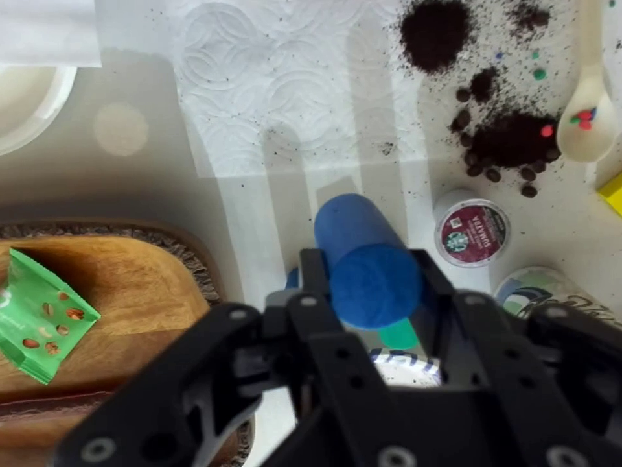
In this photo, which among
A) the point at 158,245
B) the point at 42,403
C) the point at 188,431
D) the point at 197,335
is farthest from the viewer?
the point at 42,403

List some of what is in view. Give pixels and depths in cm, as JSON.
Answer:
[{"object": "blue block", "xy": [369, 272], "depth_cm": 15.6}, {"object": "white paper towel", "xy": [278, 85], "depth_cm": 33.9}, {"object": "green packet", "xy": [42, 318], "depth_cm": 38.3}, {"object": "pod", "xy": [473, 233], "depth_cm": 32.3}, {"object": "spoon", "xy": [591, 72], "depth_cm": 31.4}]

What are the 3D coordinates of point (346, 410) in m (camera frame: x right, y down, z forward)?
(0.006, 0.030, 0.082)

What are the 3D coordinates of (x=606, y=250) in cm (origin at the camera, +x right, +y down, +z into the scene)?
(21.8, 1.3, 37.0)

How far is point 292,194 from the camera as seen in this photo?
369 mm

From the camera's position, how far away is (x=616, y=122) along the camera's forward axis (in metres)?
0.33

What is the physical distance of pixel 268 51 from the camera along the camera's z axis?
331mm

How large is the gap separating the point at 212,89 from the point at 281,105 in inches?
2.02

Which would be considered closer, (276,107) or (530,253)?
(276,107)

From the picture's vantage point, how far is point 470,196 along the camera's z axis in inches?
13.43

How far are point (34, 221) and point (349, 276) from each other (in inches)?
11.19

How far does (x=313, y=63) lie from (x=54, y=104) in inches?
7.53

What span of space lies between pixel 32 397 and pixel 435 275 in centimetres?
44.7

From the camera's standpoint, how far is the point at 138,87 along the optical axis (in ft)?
1.13

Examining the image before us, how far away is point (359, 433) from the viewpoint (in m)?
0.07

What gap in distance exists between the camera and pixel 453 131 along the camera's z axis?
34.3 cm

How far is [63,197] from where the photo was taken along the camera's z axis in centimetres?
38.3

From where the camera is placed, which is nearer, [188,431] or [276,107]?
[188,431]
